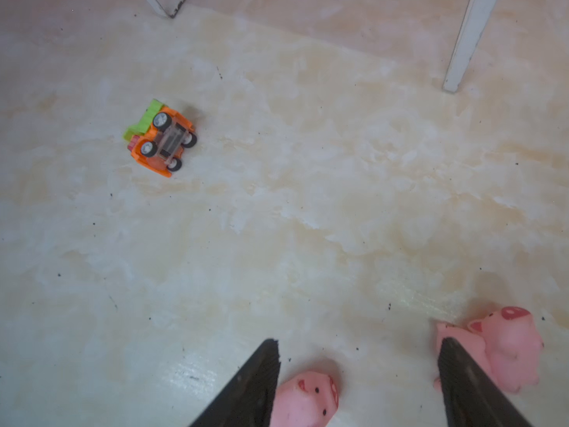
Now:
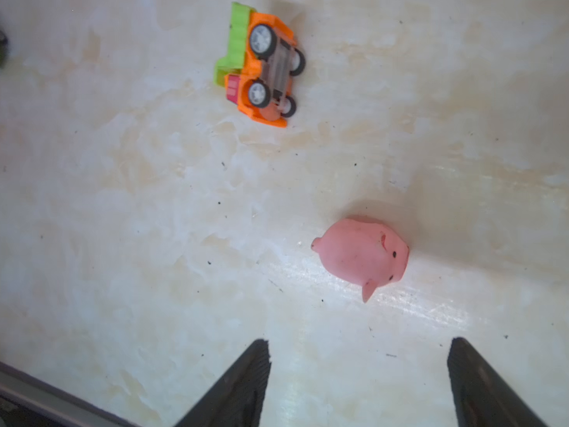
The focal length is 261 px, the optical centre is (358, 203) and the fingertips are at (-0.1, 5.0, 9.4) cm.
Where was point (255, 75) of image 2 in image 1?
[150, 137]
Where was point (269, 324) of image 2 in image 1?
[91, 340]
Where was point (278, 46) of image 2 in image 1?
[173, 126]
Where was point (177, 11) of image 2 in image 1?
[122, 95]
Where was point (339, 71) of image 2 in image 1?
[216, 151]
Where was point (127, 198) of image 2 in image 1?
[10, 208]
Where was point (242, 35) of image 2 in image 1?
[152, 115]
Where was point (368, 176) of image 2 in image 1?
[216, 219]
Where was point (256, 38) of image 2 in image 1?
[158, 118]
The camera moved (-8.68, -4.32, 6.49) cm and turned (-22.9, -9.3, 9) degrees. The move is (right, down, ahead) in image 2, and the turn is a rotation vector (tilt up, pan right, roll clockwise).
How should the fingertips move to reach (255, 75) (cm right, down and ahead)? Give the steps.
In image 1: (150, 137)
Lens distortion: small
With the camera's turn undone = (150, 137) rotated by (22.9, 9.3, -9) degrees = (169, 59)
Disparity in x = 169 - 255 = -86 px
Pixels from centre = 169 - 358 = -189 px
Depth = (focal length · move right - pixels from centre · move ahead) / disparity = (261 · (-8.68) - (-189) · 6.49) / (-86) = (-2265.48 - (-1226.61)) / (-86) = -1038.87 / (-86) = 12.1 cm
Right of the camera ≈ -4.8 cm
Down from the camera ≈ -5.6 cm
Offset = (right, down, depth) - fingertips = (-4.8, -5.6, 12.1) - (-0.1, 5.0, 9.4) = (-4.7, -10.6, 2.7) cm
Between the fingers? no
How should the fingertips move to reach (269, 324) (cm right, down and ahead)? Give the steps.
In image 1: (91, 340)
Lens distortion: small
With the camera's turn undone = (91, 340) rotated by (22.9, 9.3, -9) degrees = (202, 244)
Disparity in y = 244 - 324 = -80 px
Pixels from centre = 244 - 203 = 41 px
Depth = (focal length · move down - pixels from centre · move ahead) / disparity = (261 · (-4.32) - 41 · 6.49) / (-80) = (-1127.52 - 266.09) / (-80) = -1393.61 / (-80) = 17.4 cm
Right of the camera ≈ -6.0 cm
Down from the camera ≈ 7.6 cm
Offset = (right, down, depth) - fingertips = (-6.0, 7.6, 17.4) - (-0.1, 5.0, 9.4) = (-5.9, 2.6, 8.0) cm
Between the fingers? no
